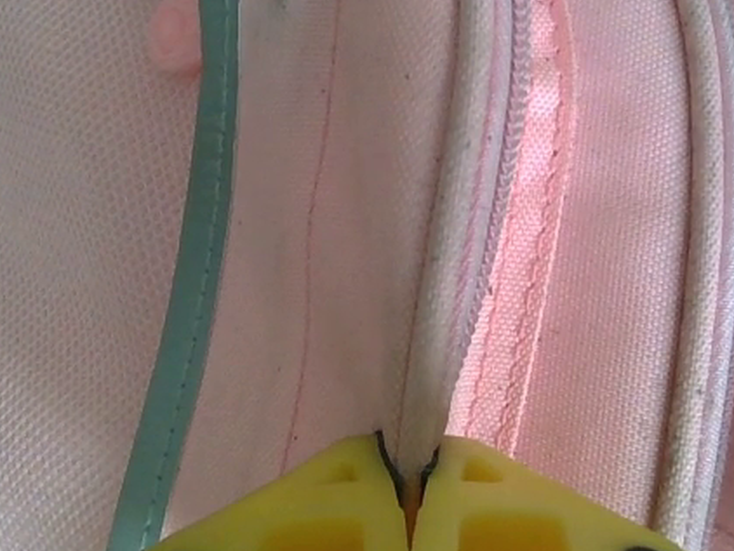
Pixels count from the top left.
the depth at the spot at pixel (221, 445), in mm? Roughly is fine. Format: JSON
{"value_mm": 118}
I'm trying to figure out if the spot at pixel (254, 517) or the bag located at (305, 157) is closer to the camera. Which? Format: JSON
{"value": "spot at pixel (254, 517)"}
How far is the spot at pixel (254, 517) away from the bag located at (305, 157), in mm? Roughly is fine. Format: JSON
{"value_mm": 57}
